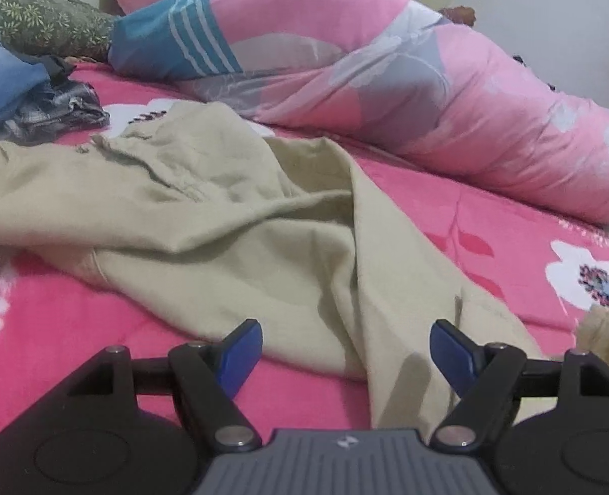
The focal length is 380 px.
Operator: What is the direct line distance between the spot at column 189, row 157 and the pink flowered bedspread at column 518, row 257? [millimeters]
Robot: Looks like 380 millimeters.
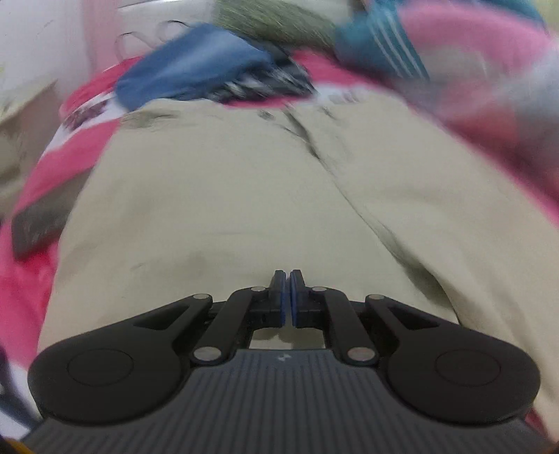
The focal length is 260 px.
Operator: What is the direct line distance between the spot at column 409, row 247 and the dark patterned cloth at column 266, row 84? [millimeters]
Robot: Looks like 355 millimeters.
